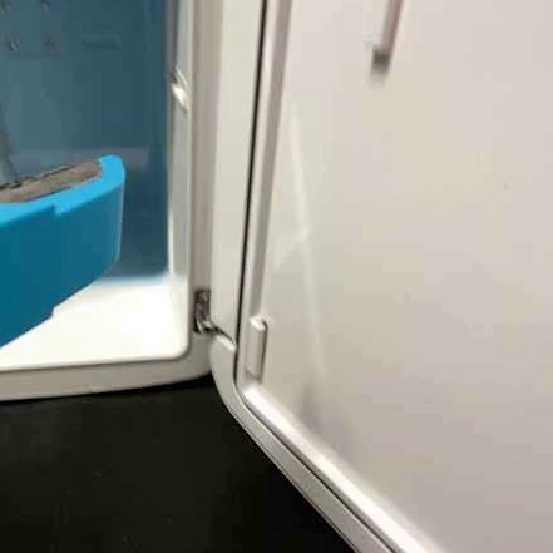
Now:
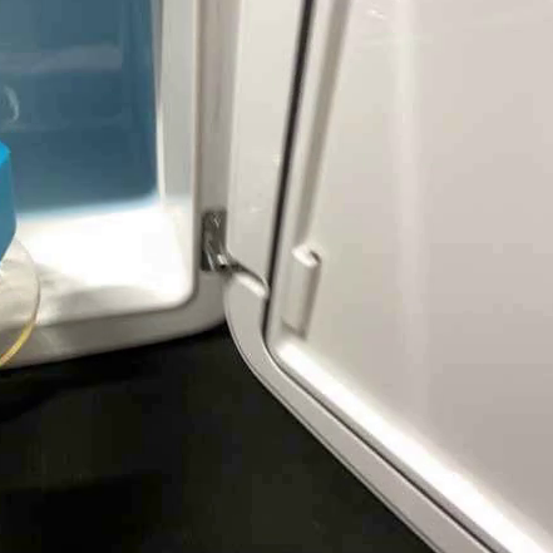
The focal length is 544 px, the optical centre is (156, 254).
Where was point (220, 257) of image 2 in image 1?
[206, 322]
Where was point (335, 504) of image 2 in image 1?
[280, 510]
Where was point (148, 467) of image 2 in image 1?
[145, 475]
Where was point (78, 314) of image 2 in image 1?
[101, 359]
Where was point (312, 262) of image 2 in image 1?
[262, 327]
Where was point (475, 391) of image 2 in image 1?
[354, 416]
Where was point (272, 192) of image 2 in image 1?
[236, 277]
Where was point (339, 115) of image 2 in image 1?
[272, 231]
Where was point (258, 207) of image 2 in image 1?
[229, 287]
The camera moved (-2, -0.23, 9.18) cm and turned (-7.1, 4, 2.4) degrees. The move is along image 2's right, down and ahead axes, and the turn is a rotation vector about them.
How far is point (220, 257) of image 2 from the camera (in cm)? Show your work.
Match in image 1: (206, 322)
Lens distortion: small
Without the rotation = (206, 322) rotated by (7.1, -4, -2.4) degrees = (169, 253)
Shift in x = 169 - 220 = -51 px
Pixels from centre = 169 - 156 = 13 px
Depth = (focal length * move right - pixels from centre * move ahead) / shift = (544 * (-2) - 13 * 9.18) / (-51) = (-1088 - 119.34) / (-51) = -1207.34 / (-51) = 23.7 cm
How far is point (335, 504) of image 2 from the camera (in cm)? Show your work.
Match in image 1: (280, 510)
Lens distortion: small
Without the rotation = (280, 510) rotated by (7.1, -4, -2.4) degrees = (244, 425)
Shift in x = 244 - 335 = -91 px
Pixels from centre = 244 - 156 = 88 px
Depth = (focal length * move right - pixels from centre * move ahead) / shift = (544 * (-2) - 88 * 9.18) / (-91) = (-1088 - 807.84) / (-91) = -1895.84 / (-91) = 20.8 cm
